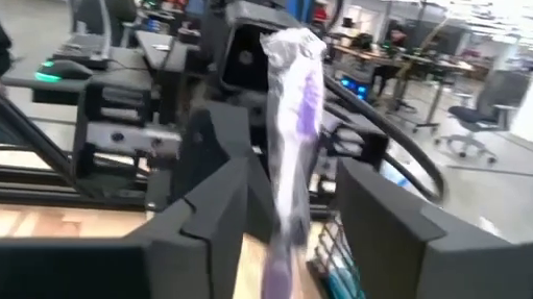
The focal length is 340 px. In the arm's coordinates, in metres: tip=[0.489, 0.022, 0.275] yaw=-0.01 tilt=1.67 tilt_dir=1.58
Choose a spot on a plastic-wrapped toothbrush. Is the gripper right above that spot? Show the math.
Plastic-wrapped toothbrush: at (291, 122)
Going straight down, the gripper lands at: (270, 264)
Gap right in the image: about -0.001 m
Gap up in the image: about 0.013 m
Image right, in the arm's axes = (cos(yaw), sin(yaw)) = (cos(-0.01), sin(-0.01)) = (1.000, -0.010)
Image up, in the arm's axes = (-sin(yaw), cos(yaw)) = (0.010, 1.000)
Move = gap right * image right + gap up * image up = -0.001 * (1.000, -0.010) + 0.013 * (0.010, 1.000) = (-0.001, 0.013) m
Goal = tip + move = (0.489, 0.022) + (-0.001, 0.013) = (0.488, 0.035) m
Length of the move = sqrt((-0.001)^2 + 0.013^2) = 0.013 m
Lined up (within 0.02 m)? 0.013 < 0.02, so yes
